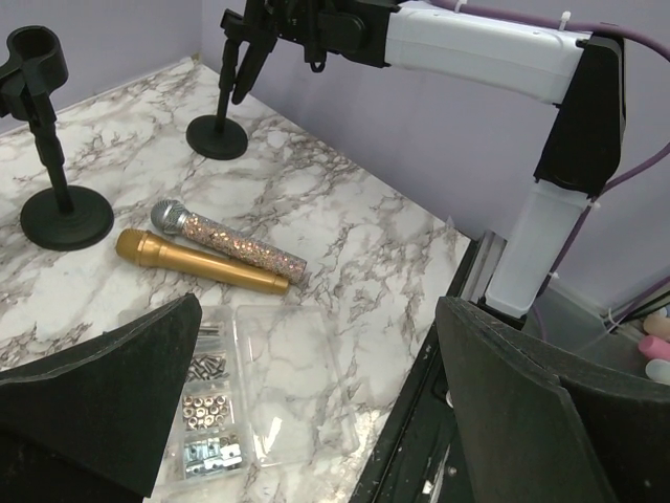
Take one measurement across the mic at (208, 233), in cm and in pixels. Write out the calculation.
Actual size ≈ 23.0 cm
Edges: (153, 208), (300, 277)
Apparent size = √((300 - 153)² + (277 - 208)²) = 162 px
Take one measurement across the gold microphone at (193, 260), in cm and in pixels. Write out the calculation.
Actual size ≈ 23.3 cm
Edges: (118, 242), (288, 284)
Apparent size = √((288 - 118)² + (284 - 242)²) = 175 px
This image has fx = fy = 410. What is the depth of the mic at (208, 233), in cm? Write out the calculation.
Distance = focal length × actual size / apparent size = 410 × 23.0 / 162 = 58.2 cm
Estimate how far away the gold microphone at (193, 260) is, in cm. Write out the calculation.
Distance = focal length × actual size / apparent size = 410 × 23.3 / 175 = 54.6 cm
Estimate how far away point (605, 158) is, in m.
0.366
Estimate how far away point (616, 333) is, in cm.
79.6
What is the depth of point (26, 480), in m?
0.067
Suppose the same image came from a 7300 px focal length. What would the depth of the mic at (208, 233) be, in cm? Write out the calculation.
Distance = focal length × actual size / apparent size = 7300 × 23.0 / 162 = 1036.4 cm
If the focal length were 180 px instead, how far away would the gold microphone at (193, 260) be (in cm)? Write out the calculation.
Distance = focal length × actual size / apparent size = 180 × 23.3 / 175 = 24.0 cm
